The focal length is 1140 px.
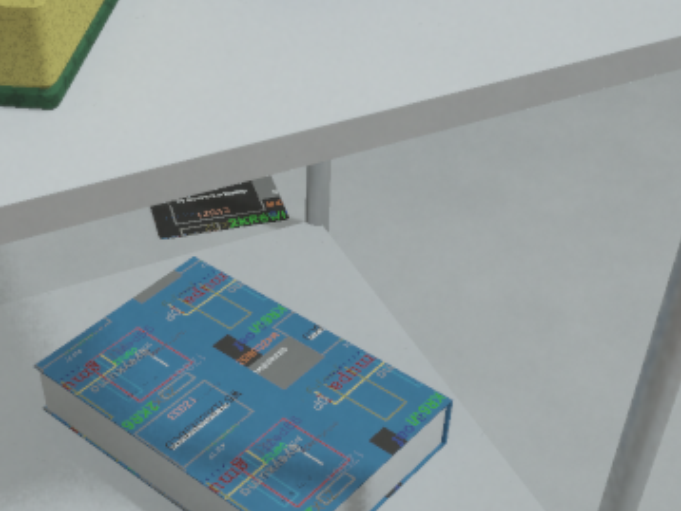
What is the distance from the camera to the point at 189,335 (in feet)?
1.939

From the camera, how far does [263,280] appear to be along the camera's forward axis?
0.679m

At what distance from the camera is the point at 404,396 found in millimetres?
561

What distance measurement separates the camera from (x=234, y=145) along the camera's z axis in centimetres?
29.1

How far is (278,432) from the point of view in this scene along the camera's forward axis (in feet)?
1.768

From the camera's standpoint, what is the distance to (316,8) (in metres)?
0.351

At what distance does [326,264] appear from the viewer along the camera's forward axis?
692 mm

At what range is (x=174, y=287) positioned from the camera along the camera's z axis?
62.1cm
